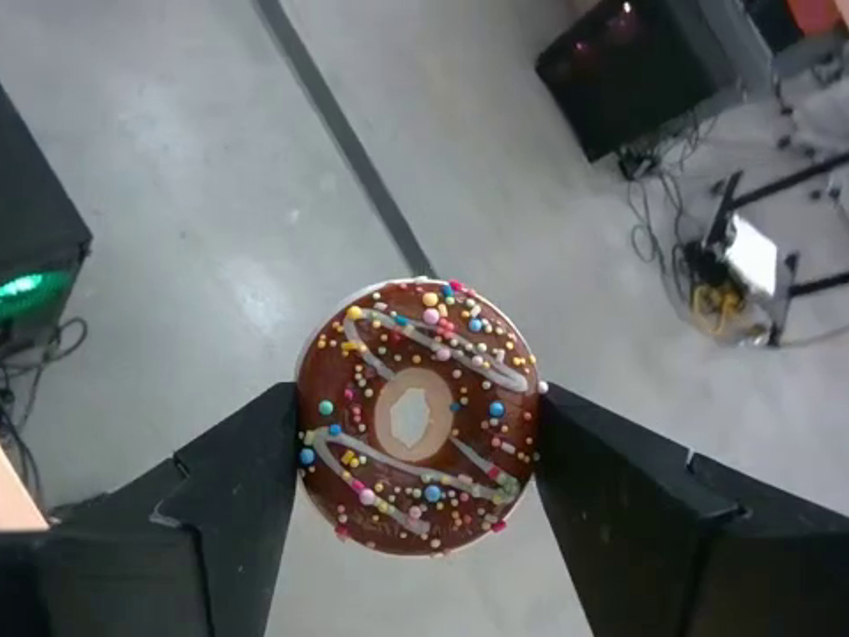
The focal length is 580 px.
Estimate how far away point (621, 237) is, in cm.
213.3
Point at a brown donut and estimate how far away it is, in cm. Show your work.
Pixel: (418, 494)
Edges: (420, 280), (420, 554)
Span in the image = 554 − 280 = 274 px
Actual span ≈ 4.6 cm
Depth = focal length × actual span / span in the image = 580 × 4.6 / 274 = 9.7 cm
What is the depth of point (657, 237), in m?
2.261
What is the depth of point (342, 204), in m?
1.524
